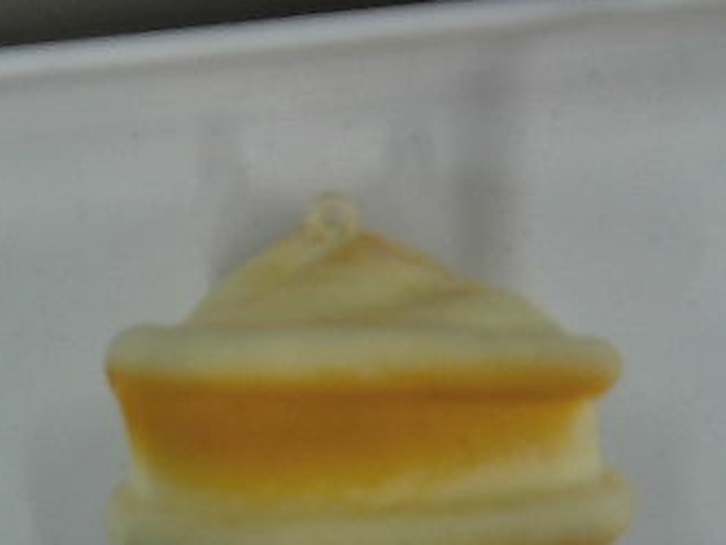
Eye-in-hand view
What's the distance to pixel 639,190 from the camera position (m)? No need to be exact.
0.14 m
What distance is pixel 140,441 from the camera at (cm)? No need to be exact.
12 cm
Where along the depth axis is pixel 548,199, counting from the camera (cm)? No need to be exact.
14 cm
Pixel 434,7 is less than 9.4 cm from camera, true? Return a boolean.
False
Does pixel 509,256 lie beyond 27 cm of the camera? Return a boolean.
False
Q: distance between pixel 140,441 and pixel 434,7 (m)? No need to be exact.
0.07 m
